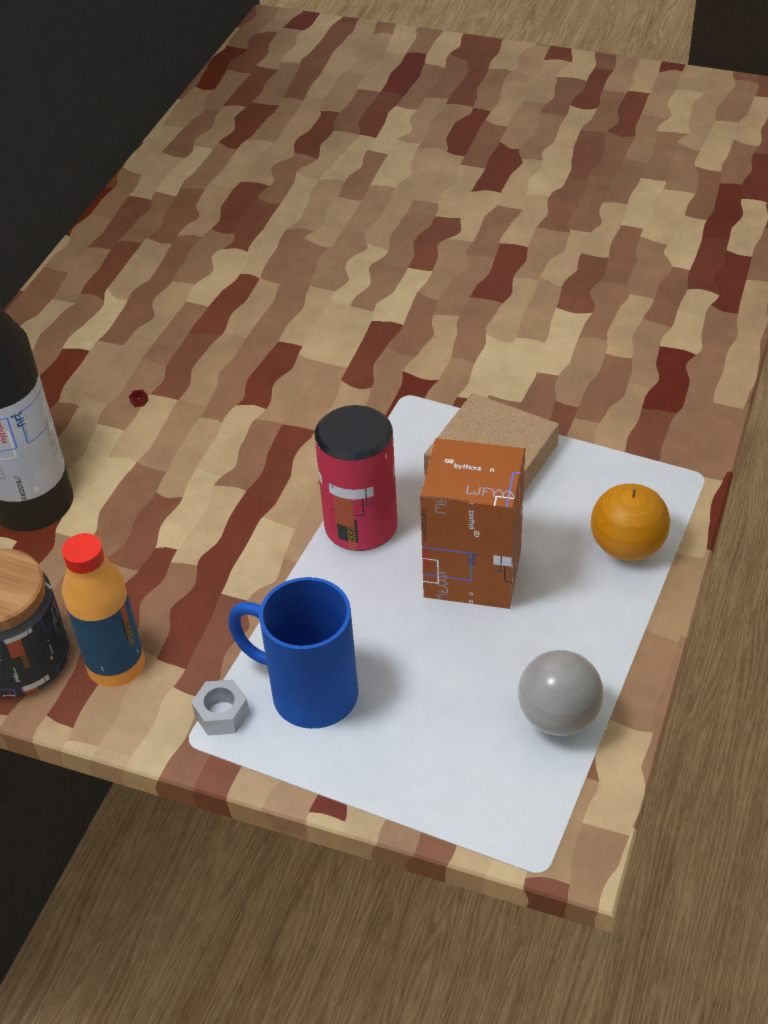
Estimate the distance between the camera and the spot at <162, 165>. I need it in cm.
169.9 cm.

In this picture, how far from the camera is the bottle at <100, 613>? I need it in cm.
The camera is 111.4 cm from the bottle at <100, 613>.

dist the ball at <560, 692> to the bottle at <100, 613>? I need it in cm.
I'd say 36.0 cm.

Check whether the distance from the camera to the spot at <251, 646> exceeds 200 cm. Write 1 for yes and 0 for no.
0

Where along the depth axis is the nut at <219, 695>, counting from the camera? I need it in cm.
115.9 cm, roughly.

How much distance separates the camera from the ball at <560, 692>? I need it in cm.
About 108.5 cm from the camera.

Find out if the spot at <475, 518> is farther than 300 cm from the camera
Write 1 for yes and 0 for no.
0

